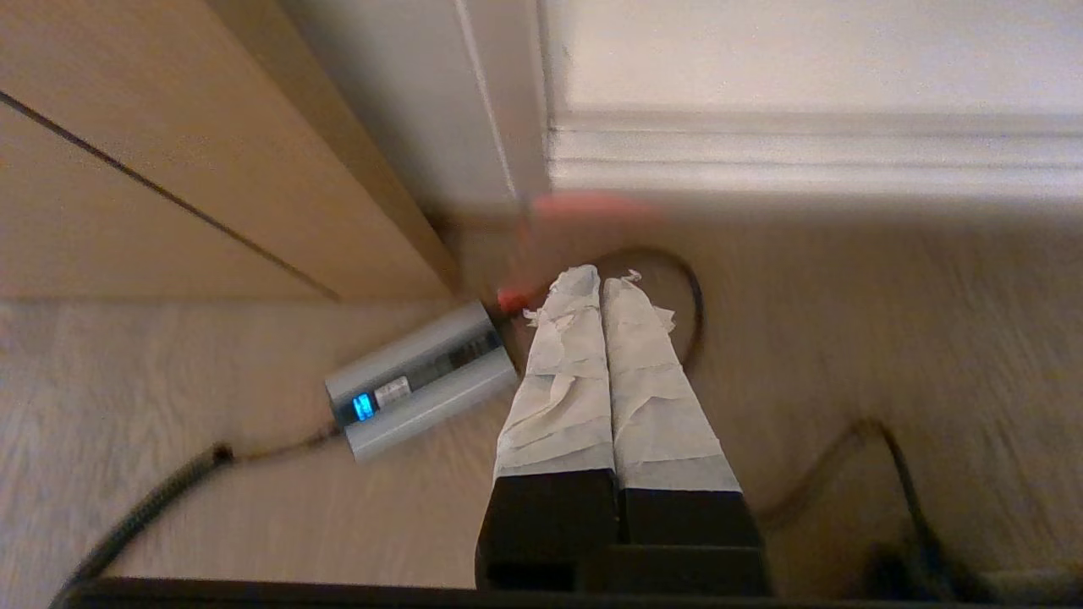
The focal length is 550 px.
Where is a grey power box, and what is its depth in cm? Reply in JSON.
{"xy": [437, 370], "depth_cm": 67.6}
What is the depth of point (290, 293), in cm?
71.5
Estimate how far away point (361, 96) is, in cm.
49.8
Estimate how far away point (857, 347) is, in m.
0.706
